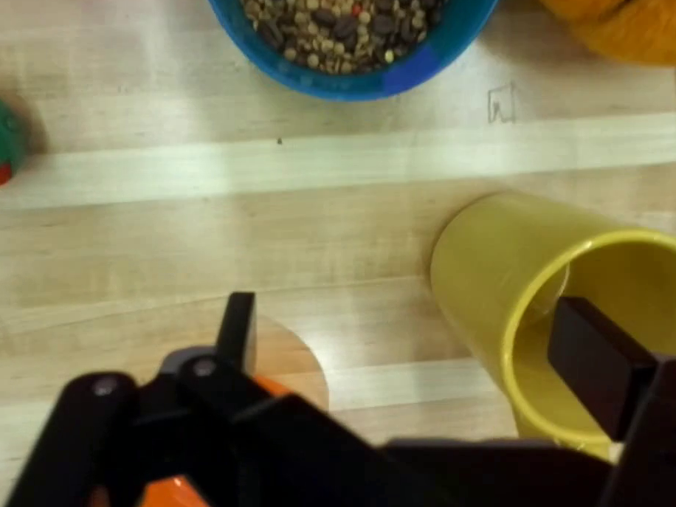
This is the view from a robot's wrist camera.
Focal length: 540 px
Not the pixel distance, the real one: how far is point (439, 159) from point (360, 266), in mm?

69 millimetres

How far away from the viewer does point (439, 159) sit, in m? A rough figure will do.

0.28 metres

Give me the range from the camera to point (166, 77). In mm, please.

255 millimetres

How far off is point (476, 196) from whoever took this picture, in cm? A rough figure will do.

29 centimetres

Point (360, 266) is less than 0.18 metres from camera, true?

No

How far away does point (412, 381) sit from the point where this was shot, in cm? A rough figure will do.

32 centimetres

